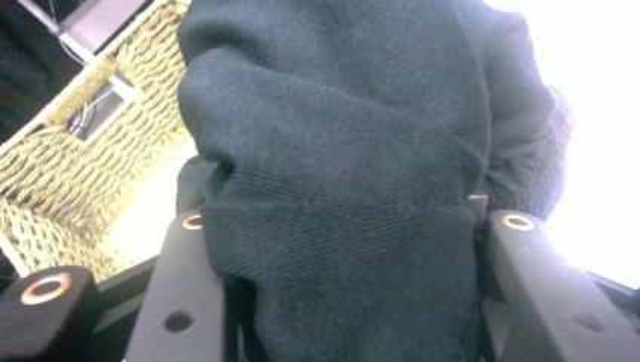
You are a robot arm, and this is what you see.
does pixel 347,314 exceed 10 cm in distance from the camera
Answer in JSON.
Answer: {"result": false}
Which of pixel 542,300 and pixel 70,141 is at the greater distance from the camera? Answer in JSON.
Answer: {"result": "pixel 70,141"}
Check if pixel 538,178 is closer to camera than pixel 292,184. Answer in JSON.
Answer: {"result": false}
